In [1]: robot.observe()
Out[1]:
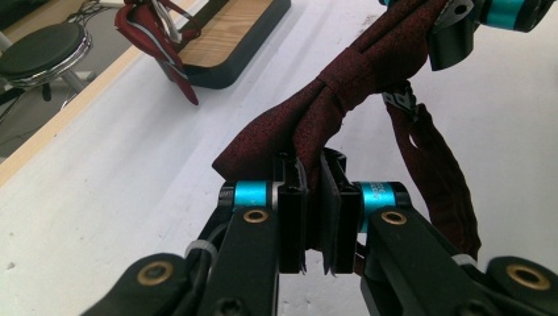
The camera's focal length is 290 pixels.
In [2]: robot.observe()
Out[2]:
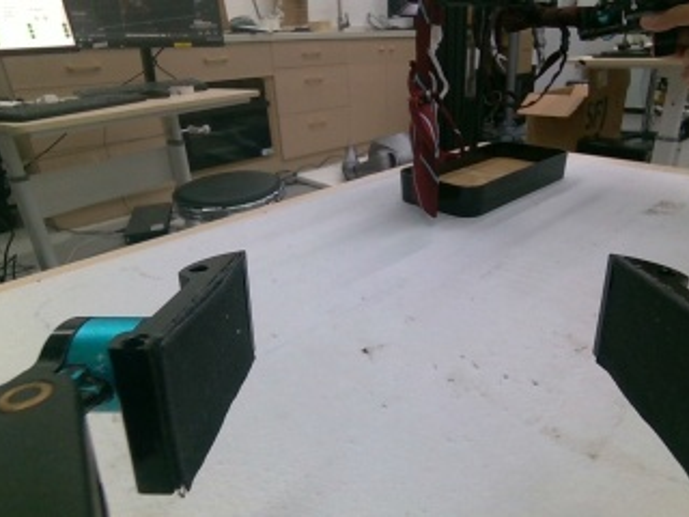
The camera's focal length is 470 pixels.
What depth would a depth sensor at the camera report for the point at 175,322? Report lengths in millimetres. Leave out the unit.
76
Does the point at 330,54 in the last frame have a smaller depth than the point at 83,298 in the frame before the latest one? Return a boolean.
False
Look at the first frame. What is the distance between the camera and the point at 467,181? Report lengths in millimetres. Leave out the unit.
206
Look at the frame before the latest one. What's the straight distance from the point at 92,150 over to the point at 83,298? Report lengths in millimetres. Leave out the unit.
152
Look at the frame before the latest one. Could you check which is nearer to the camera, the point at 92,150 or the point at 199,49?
point at 92,150
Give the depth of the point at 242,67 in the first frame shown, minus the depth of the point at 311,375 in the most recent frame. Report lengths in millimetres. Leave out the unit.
83
